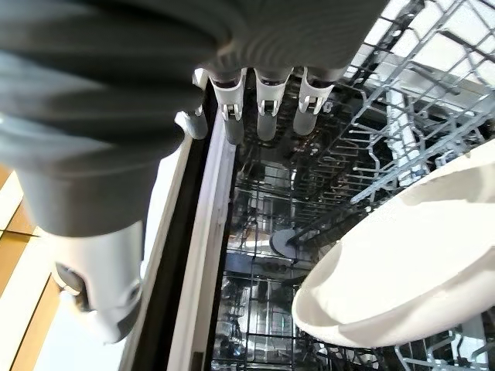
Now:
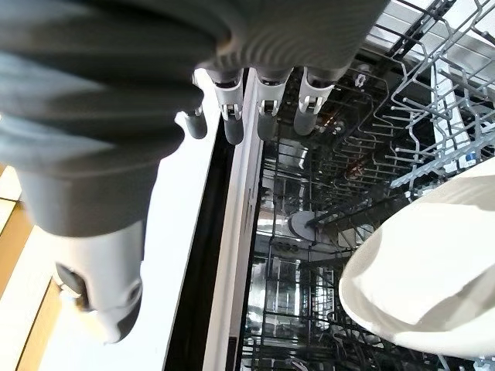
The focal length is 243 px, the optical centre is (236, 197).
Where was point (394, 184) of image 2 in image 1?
[354, 200]
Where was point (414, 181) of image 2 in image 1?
[375, 196]
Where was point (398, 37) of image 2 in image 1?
[356, 69]
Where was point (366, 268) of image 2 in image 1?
[325, 279]
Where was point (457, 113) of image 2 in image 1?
[409, 132]
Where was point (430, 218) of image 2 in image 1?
[382, 230]
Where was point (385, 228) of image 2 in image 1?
[346, 240]
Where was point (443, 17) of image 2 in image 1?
[391, 50]
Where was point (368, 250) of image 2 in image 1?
[328, 262]
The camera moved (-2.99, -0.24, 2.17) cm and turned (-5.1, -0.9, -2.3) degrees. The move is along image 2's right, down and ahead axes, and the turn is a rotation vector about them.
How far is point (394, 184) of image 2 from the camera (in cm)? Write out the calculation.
Match in image 1: (354, 200)
Lens distortion: small
Without the rotation = (354, 200) rotated by (5.1, 0.9, 2.3) degrees = (359, 183)
Shift in x = 359 - 394 = -35 px
Pixels from centre = 359 - 236 = 123 px
Depth = (focal length × move right - pixels from centre × move ahead) / shift = (243 × (-2.99) - 123 × 2.17) / (-35) = (-726.57 - 266.91) / (-35) = -993.48 / (-35) = 28.4 cm
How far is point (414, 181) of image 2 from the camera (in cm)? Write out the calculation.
Match in image 1: (375, 196)
Lens distortion: small
Without the rotation = (375, 196) rotated by (5.1, 0.9, 2.3) degrees = (381, 180)
Shift in x = 381 - 414 = -33 px
Pixels from centre = 381 - 236 = 145 px
Depth = (focal length × move right - pixels from centre × move ahead) / shift = (243 × (-2.99) - 145 × 2.17) / (-33) = (-726.57 - 314.65) / (-33) = -1041.22 / (-33) = 31.6 cm
